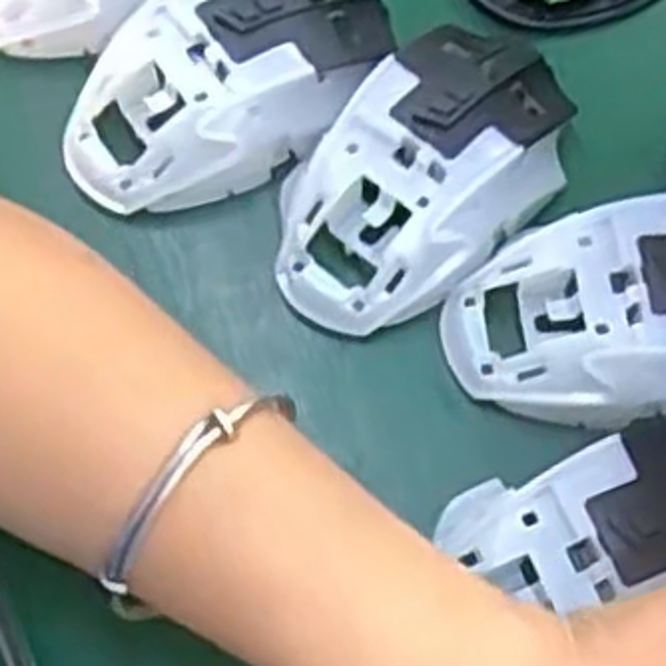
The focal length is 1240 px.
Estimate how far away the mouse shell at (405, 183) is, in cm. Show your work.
Endpoints: (283, 299), (547, 62)
Actual size ≈ 11.2 cm
Size in pixels = √((547 − 283)² + (299 − 62)²) = 355 px
Depth = focal length × actual size / size in pixels = 1240 × 11.2 / 355 = 39.1 cm
